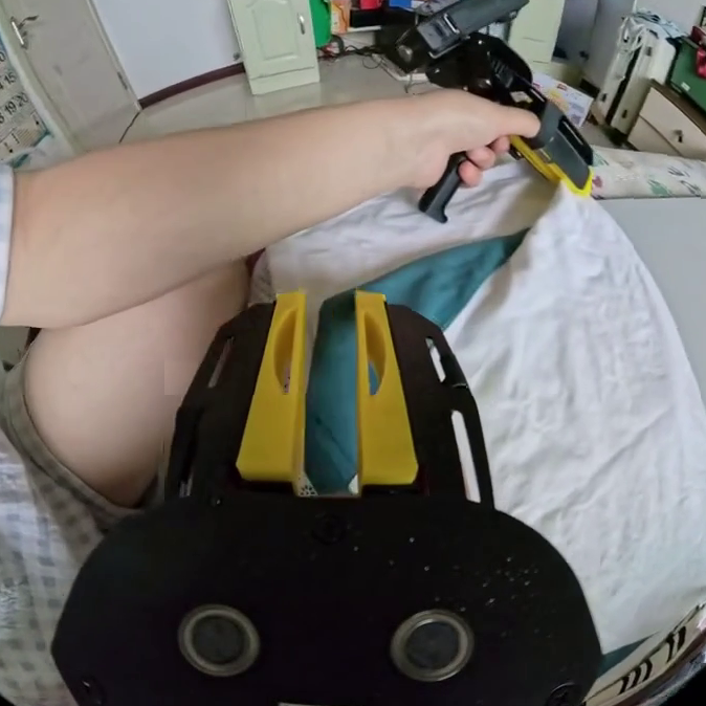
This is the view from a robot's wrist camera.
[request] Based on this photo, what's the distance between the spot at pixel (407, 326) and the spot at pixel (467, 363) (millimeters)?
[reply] 83 mm.
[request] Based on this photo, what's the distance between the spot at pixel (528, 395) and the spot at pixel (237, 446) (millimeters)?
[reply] 158 mm.
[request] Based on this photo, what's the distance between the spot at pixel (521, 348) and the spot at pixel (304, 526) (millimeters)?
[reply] 165 mm.
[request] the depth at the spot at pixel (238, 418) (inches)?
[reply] 3 in.
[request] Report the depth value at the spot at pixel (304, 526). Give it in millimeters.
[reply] 50 mm.
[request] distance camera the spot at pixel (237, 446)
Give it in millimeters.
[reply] 66 mm.
